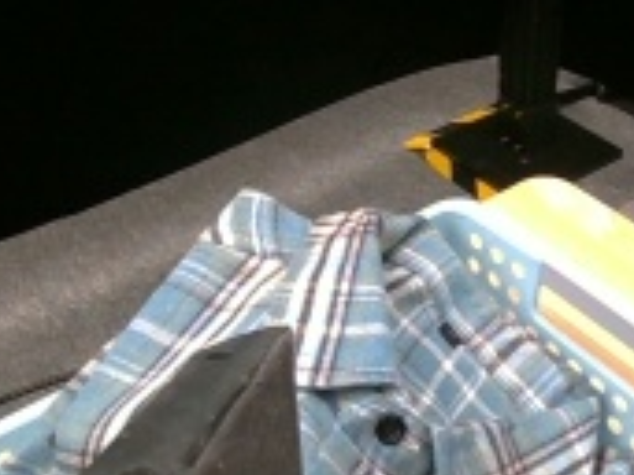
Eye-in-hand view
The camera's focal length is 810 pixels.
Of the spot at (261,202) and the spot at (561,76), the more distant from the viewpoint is the spot at (561,76).
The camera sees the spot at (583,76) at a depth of 1.7 meters.
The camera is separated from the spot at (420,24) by 1.6 meters.
